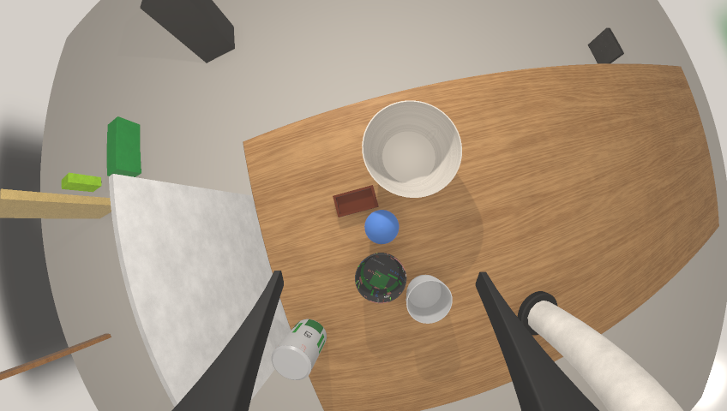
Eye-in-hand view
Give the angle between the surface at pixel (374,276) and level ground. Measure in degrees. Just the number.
0

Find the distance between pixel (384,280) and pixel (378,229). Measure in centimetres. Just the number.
10.8

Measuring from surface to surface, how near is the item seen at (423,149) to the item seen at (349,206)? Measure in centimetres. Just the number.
2.4

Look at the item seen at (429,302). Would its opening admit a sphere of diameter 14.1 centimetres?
no

